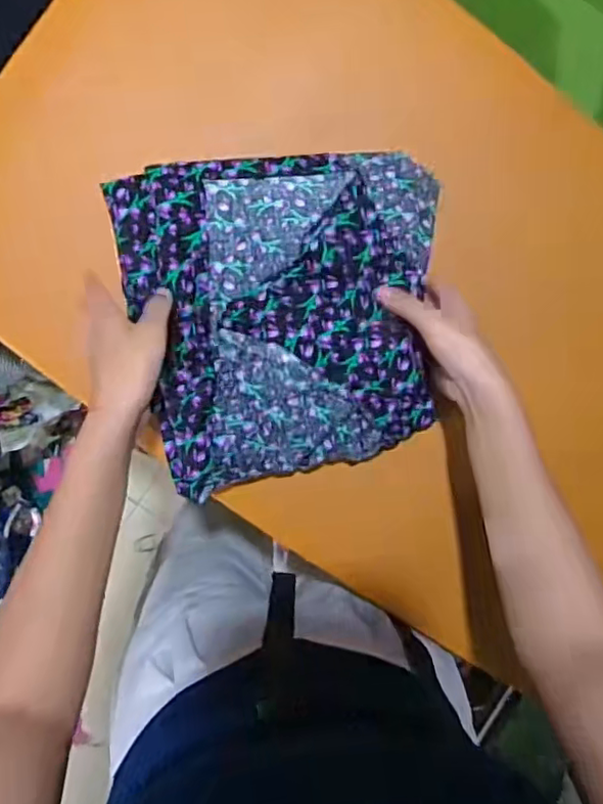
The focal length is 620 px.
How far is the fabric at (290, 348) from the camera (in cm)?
50.3
